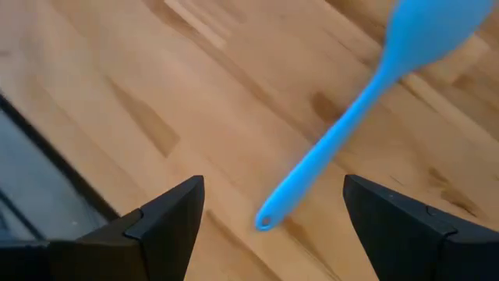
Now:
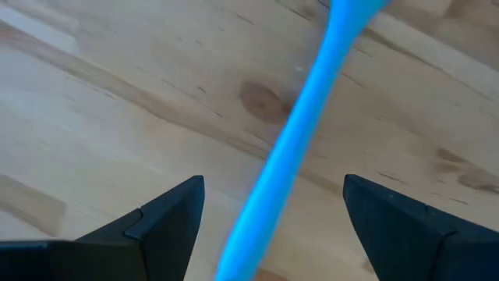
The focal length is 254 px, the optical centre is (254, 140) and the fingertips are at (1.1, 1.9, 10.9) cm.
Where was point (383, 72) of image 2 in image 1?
[406, 109]
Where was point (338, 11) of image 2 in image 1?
[387, 64]
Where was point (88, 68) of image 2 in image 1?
[226, 60]
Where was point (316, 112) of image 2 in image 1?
[356, 122]
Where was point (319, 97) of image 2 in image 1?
[360, 113]
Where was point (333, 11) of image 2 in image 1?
[383, 63]
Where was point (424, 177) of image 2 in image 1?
[418, 186]
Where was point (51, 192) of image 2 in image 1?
[174, 127]
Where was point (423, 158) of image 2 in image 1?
[420, 172]
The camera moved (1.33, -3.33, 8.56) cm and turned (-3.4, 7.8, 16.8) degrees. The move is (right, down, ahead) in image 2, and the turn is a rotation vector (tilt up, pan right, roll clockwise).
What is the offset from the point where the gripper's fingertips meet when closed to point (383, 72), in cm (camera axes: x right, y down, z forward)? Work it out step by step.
Same point in image 1: (406, 109)
Lens distortion: small
Without the rotation = (406, 109) rotated by (3.4, -7.8, -16.8) degrees = (348, 61)
Shift in x = 348 - 383 = -35 px
Pixels from centre = 348 - 254 = 94 px
Depth = (focal length * move right - pixels from centre * move ahead) / shift = (254 * 1.33 - 94 * 8.56) / (-35) = (337.82 - 804.64) / (-35) = -466.82 / (-35) = 13.3 cm
Right of the camera ~ 6.9 cm
Down from the camera ~ -3.6 cm
From the fingertips = (right, down, depth) - fingertips = (6.9, -3.6, 13.3) - (1.1, 1.9, 10.9) = (5.8, -5.5, 2.4) cm
Between the fingers? no
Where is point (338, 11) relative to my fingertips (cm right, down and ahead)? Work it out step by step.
Same point in image 1: (387, 64)
Lens distortion: small
Without the rotation = (387, 64) rotated by (3.4, -7.8, -16.8) degrees = (320, 22)
Shift in x = 320 - 338 = -18 px
Pixels from centre = 320 - 254 = 66 px
Depth = (focal length * move right - pixels from centre * move ahead) / shift = (254 * 1.33 - 66 * 8.56) / (-18) = (337.82 - 564.96) / (-18) = -227.14 / (-18) = 12.6 cm
Right of the camera = (x - centre x) * depth / focal length = (338 - 254) * 12.6 / 254 = 4.2 cm
Down from the camera = (y - centre y) * depth / focal length = (11 - 140) * 12.6 / 254 = -6.4 cm
From the fingertips = (right, down, depth) - fingertips = (4.2, -6.4, 12.6) - (1.1, 1.9, 10.9) = (3.1, -8.3, 1.7) cm
Between the fingers? no
